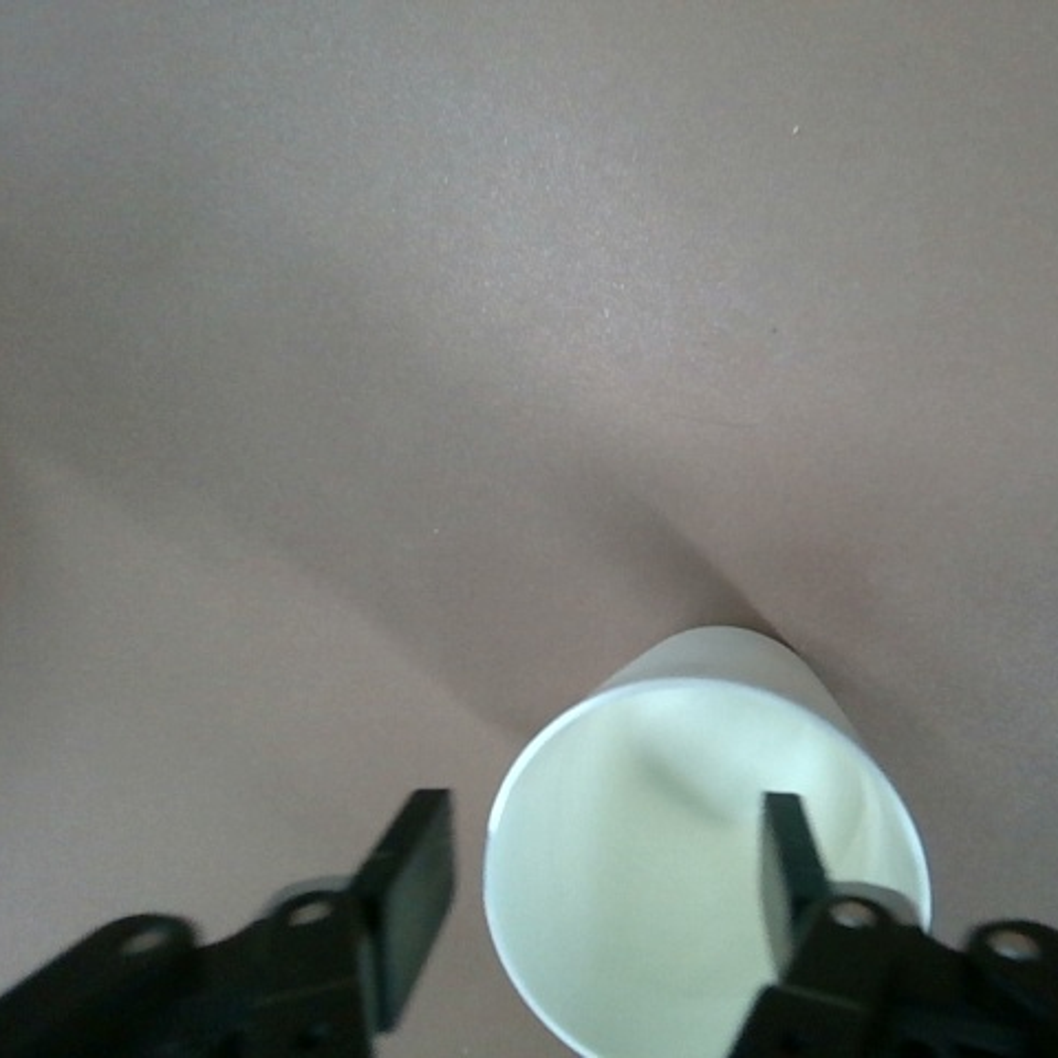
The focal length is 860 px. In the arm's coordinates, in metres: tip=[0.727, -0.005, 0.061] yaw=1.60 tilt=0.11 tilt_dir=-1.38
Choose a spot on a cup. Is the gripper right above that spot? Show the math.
Cup: at (622, 909)
Spot straight below the gripper: (645, 744)
Offset right in the image ~ 0.000 m
Offset up in the image ~ -0.021 m
Image right, in the arm's axes = (cos(yaw), sin(yaw)) = (cos(1.60), sin(1.60)) = (-0.029, 1.000)
Image up, in the arm's axes = (-sin(yaw), cos(yaw)) = (-1.000, -0.029)
Move = offset right * image right + offset up * image up = 0.000 * (-0.029, 1.000) + (-0.021) * (-1.000, -0.029) = (0.021, 0.001) m
New position = tip + move = (0.727, -0.005) + (0.021, 0.001) = (0.748, -0.004) m
Distance to move = sqrt(0.021**2 + 0.001**2) = 0.021 m
Lined up (within 0.02 m)? 0.021 >= 0.02, so no
